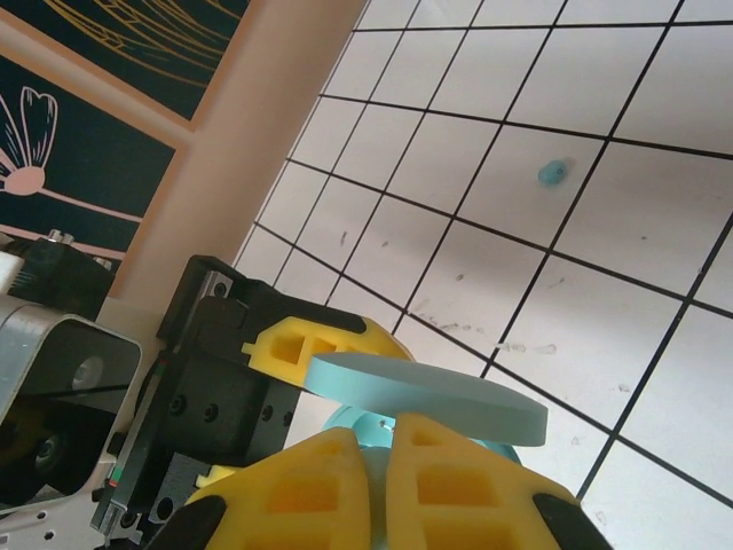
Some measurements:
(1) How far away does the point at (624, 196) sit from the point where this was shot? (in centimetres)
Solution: About 33.5 cm from the camera.
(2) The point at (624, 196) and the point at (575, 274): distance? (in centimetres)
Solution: The distance is about 6.8 cm.
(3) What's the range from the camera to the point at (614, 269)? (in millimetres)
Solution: 325 mm.
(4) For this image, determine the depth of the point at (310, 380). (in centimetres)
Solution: Looks like 11.1 cm.
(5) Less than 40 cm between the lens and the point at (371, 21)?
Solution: Nope.
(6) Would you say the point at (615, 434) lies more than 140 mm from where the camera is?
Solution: Yep.
